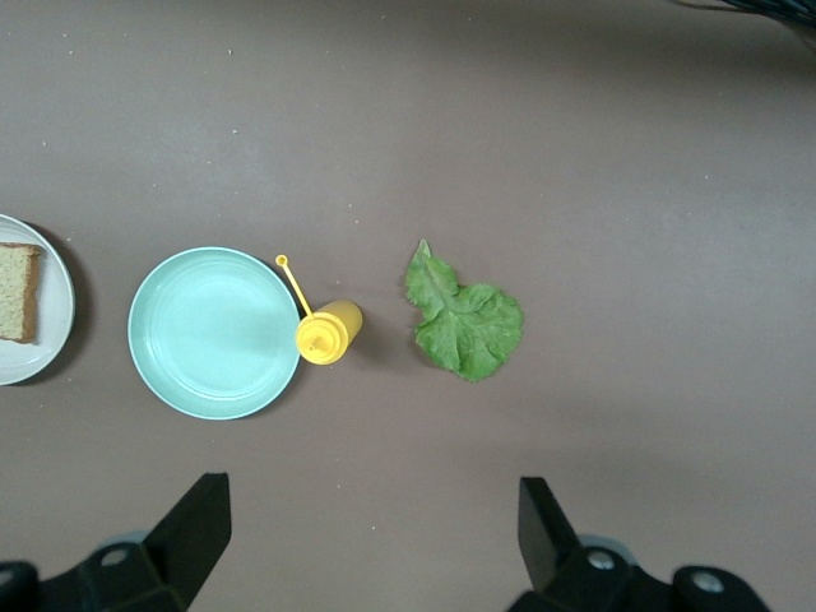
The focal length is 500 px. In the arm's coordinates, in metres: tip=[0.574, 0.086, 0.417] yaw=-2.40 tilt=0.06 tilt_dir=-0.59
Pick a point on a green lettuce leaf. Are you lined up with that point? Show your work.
Green lettuce leaf: at (468, 332)
Where the gripper would land: (403, 336)
Offset right in the picture ≈ 0.075 m
Offset up in the picture ≈ 0.006 m
Picture right, in the arm's axes = (cos(yaw), sin(yaw)) = (cos(-2.40), sin(-2.40)) = (-0.737, -0.675)
Picture up, in the arm's axes = (-sin(yaw), cos(yaw)) = (0.675, -0.737)
Move = offset right × picture right + offset up × picture up = 0.075 × (-0.737, -0.675) + 0.006 × (0.675, -0.737) = (-0.051, -0.055) m
Target = tip + move = (0.574, 0.086) + (-0.051, -0.055) = (0.523, 0.031) m
Length of the move = √((-0.051)² + (-0.055)²) = 0.075 m
Lined up (within 0.02 m)? 0.075 ≥ 0.02, so no
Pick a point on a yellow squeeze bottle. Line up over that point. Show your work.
Yellow squeeze bottle: at (324, 334)
Where the gripper would land: (403, 336)
Offset right in the picture ≈ -0.065 m
Offset up in the picture ≈ 0.020 m
Picture right, in the arm's axes = (cos(yaw), sin(yaw)) = (cos(-2.40), sin(-2.40)) = (-0.737, -0.675)
Picture up, in the arm's axes = (-sin(yaw), cos(yaw)) = (0.675, -0.737)
Move = offset right × picture right + offset up × picture up = -0.065 × (-0.737, -0.675) + 0.020 × (0.675, -0.737) = (0.061, 0.029) m
Target = tip + move = (0.574, 0.086) + (0.061, 0.029) = (0.635, 0.115) m
Length of the move = √(0.061² + 0.029²) = 0.068 m
Already lined up (within 0.02 m)? 0.068 ≥ 0.02, so no
